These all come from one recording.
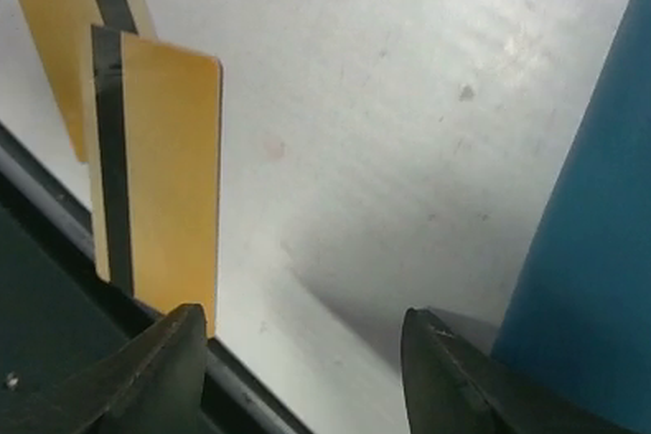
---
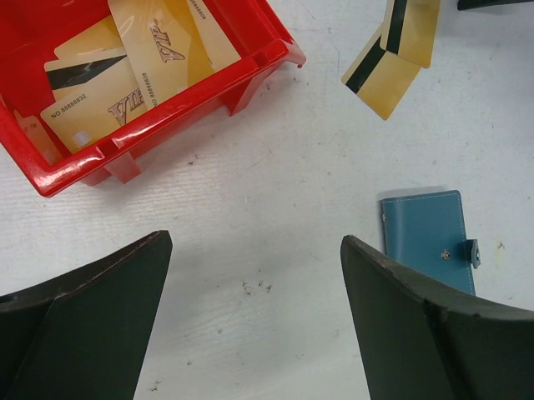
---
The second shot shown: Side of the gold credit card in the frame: right.
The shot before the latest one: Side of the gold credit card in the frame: left.
